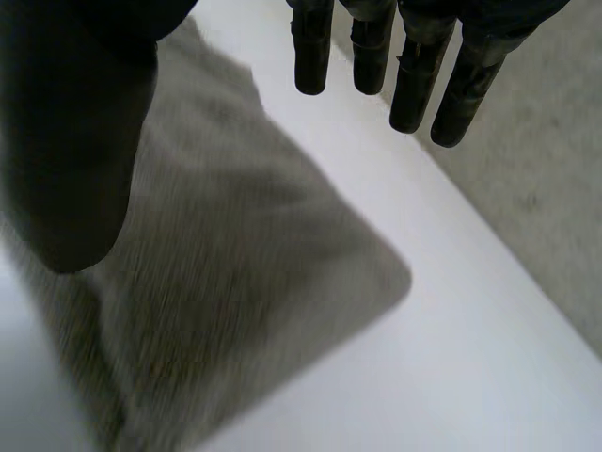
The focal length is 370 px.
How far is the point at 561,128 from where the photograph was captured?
1.783ft

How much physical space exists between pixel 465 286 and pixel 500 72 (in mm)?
375

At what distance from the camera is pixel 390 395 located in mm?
241

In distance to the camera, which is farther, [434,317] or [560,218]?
[560,218]

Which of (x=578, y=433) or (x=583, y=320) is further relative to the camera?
(x=583, y=320)

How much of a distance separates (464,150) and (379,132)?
17.4cm

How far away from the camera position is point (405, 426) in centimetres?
23.3

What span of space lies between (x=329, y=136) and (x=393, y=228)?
0.138 meters

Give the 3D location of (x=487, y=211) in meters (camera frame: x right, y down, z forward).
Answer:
(0.321, -0.019, 0.622)

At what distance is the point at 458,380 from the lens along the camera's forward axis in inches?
11.57

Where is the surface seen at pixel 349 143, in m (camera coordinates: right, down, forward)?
(0.065, -0.100, 0.468)

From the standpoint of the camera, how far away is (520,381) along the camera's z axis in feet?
1.169

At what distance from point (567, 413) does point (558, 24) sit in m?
0.514

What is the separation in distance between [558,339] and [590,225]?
17.7 cm

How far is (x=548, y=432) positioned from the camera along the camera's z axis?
0.329 metres

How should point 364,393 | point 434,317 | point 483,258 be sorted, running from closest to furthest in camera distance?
point 364,393
point 434,317
point 483,258

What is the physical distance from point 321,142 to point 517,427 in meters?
0.327

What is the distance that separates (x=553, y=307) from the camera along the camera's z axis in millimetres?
573

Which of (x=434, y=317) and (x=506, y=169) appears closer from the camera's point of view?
(x=434, y=317)

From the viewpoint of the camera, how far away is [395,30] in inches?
26.38

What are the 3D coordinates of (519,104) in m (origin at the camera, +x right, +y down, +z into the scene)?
(0.345, -0.185, 0.571)

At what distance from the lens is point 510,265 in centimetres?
57.0

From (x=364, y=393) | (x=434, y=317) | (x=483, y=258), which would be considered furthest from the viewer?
(x=483, y=258)
